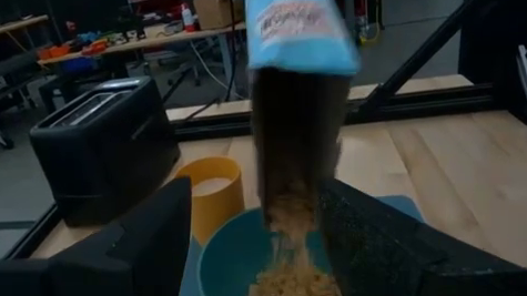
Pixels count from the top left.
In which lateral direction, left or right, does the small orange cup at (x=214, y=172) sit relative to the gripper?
left
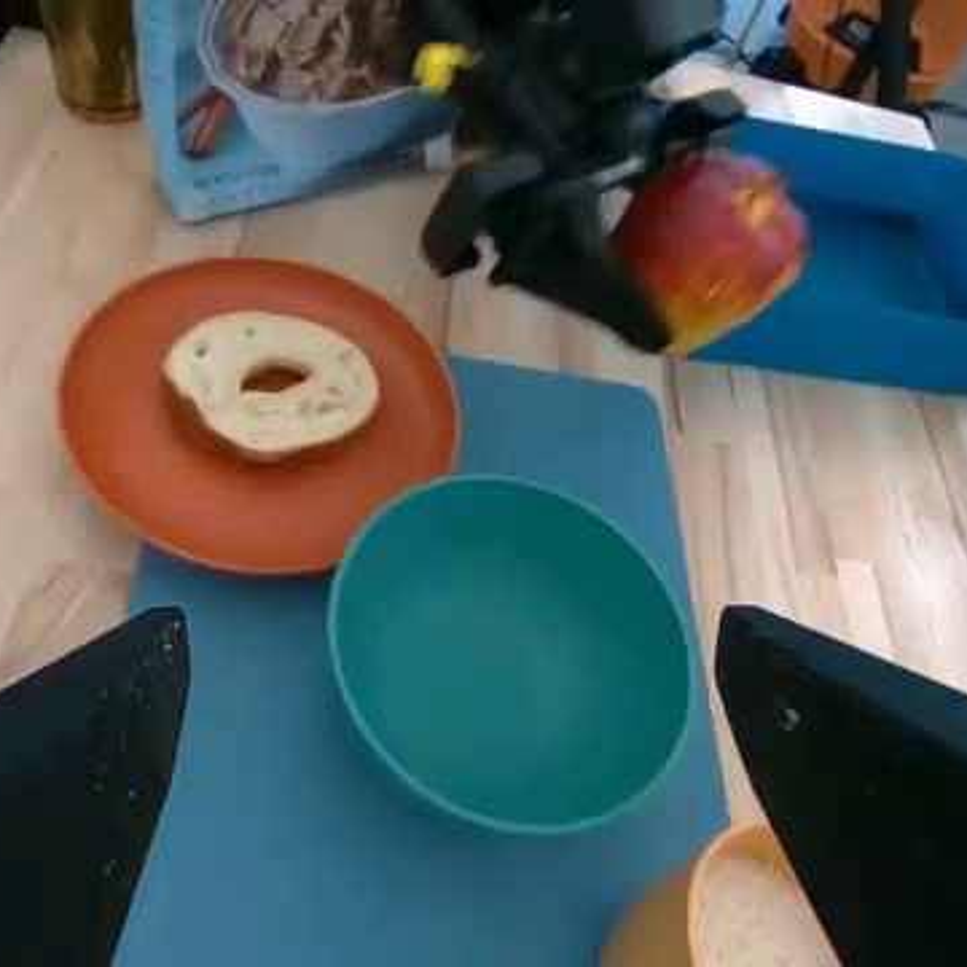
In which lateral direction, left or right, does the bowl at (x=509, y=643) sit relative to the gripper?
right
